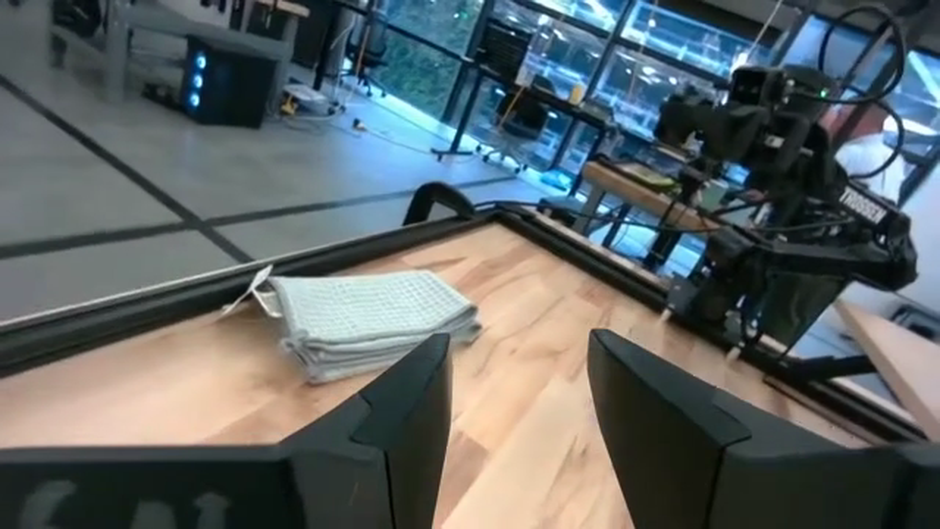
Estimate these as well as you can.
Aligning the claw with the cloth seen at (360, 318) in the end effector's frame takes 10.4 cm left and 11.4 cm down.
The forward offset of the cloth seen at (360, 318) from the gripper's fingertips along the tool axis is 25.4 cm.
